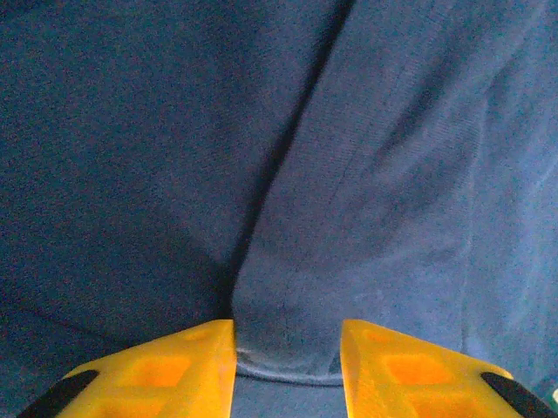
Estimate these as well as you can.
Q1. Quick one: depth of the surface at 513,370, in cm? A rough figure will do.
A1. approx. 28 centimetres

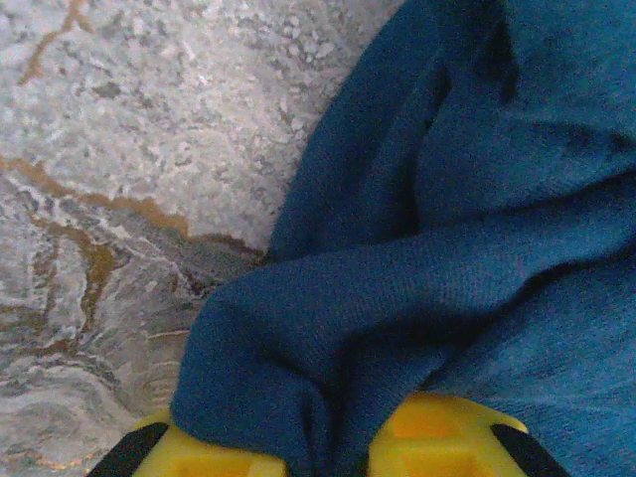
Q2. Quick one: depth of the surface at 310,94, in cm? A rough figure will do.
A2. approx. 8 centimetres

